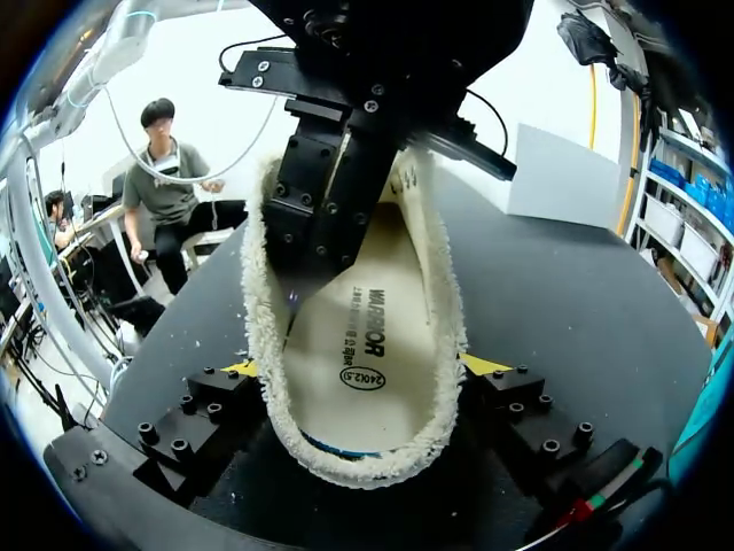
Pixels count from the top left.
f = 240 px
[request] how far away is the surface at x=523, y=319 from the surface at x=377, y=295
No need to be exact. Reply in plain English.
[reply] Taking depth into account, the surface at x=377, y=295 and the surface at x=523, y=319 are 0.11 metres apart.
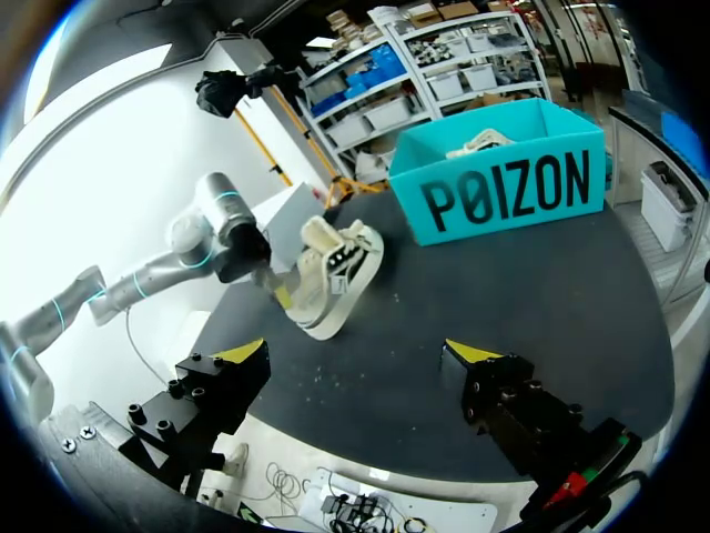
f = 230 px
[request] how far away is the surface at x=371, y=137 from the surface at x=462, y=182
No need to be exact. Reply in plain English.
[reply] Taking depth into account, the surface at x=462, y=182 and the surface at x=371, y=137 are 2.19 metres apart.
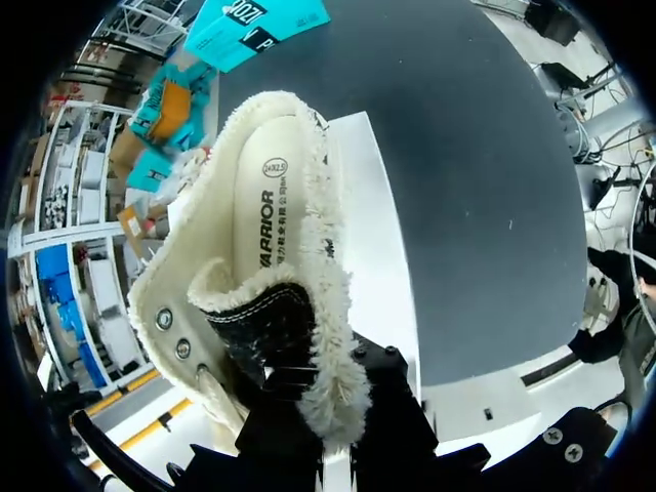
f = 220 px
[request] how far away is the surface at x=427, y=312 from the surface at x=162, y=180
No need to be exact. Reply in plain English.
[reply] Taking depth into account, the surface at x=162, y=180 and the surface at x=427, y=312 are 1.81 metres apart.
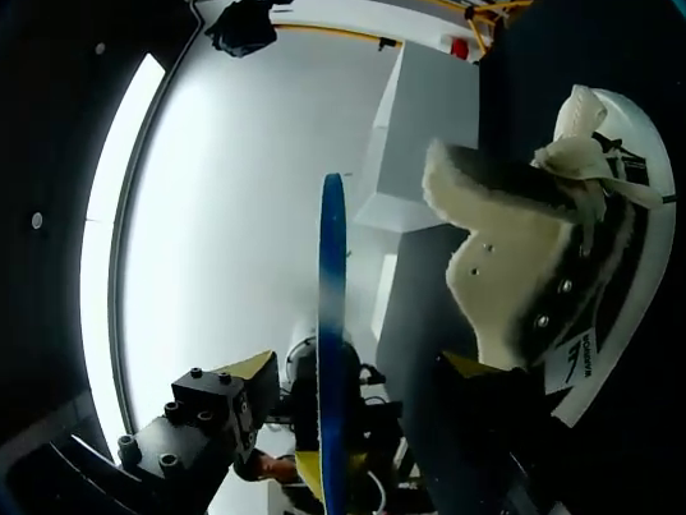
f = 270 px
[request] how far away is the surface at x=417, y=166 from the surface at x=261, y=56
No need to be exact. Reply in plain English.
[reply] Taking depth into account, the surface at x=261, y=56 and the surface at x=417, y=166 are 1.94 metres apart.
